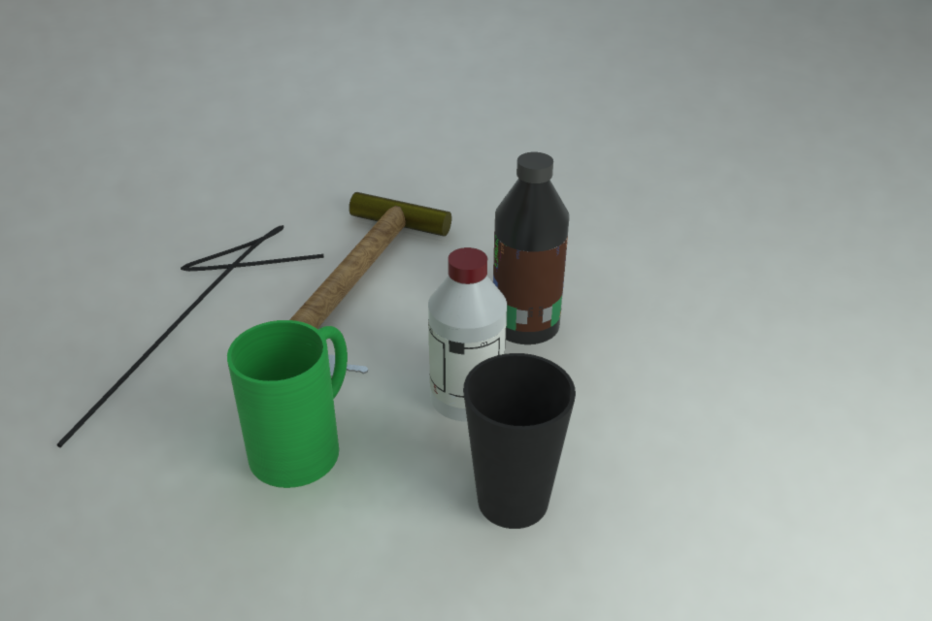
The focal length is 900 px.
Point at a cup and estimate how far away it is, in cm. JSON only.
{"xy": [516, 451], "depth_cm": 59.1}
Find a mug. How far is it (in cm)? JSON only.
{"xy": [288, 408], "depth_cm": 63.3}
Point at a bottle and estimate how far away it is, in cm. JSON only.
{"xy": [531, 251], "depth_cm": 75.6}
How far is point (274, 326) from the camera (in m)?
0.672
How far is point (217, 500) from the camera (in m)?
0.672
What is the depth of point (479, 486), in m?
0.643
